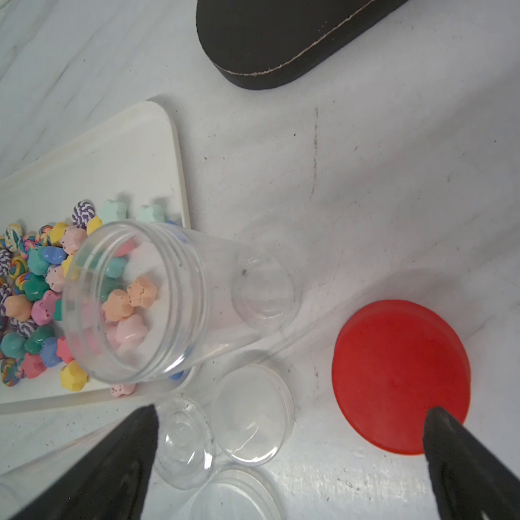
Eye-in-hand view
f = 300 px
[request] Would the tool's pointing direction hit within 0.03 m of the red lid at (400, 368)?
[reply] No.
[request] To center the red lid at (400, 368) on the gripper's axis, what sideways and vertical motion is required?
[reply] Right by 0.054 m and down by 0.027 m.
